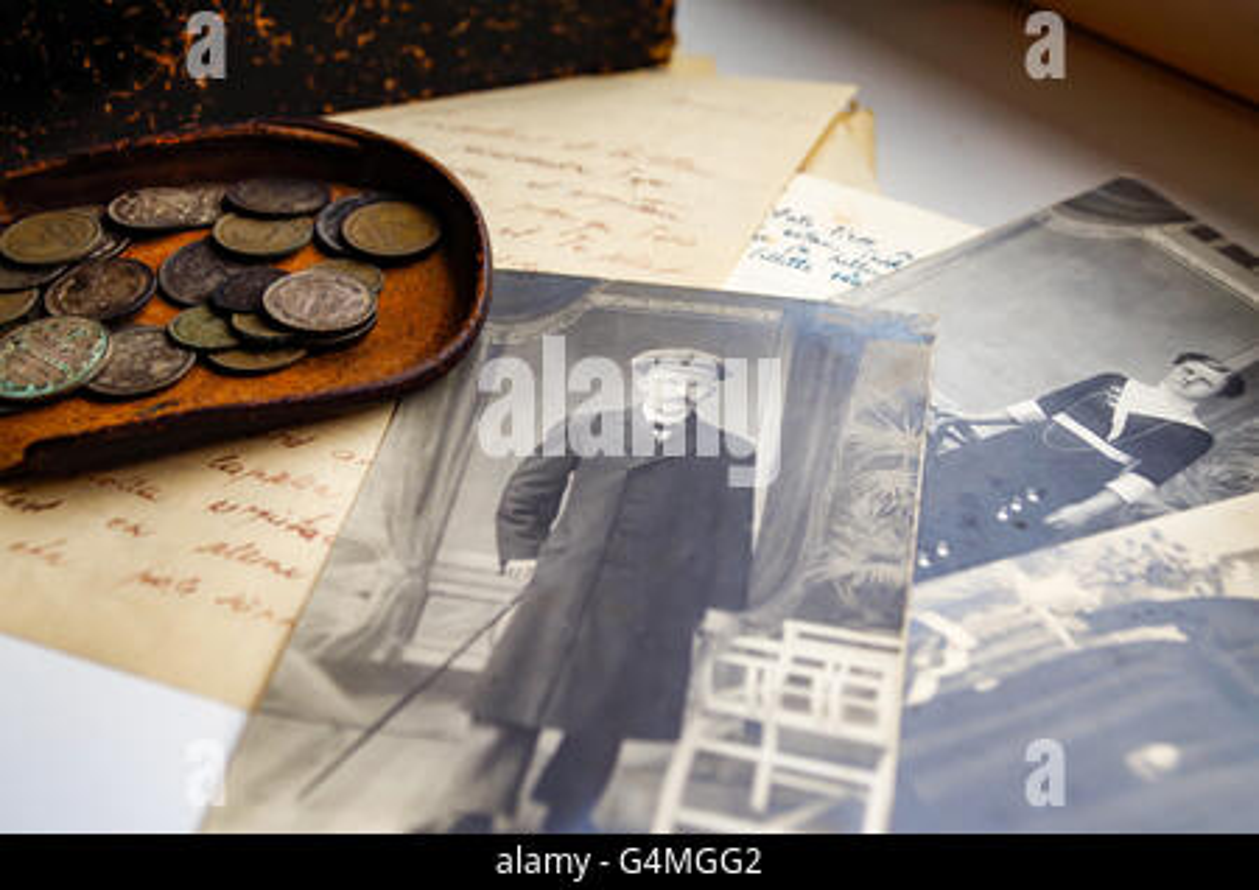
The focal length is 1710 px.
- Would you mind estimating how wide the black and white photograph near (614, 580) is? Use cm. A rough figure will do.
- 9 centimetres
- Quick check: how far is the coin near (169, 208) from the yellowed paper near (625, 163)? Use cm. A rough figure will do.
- 10 centimetres
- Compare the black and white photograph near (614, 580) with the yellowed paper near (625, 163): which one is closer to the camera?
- the black and white photograph
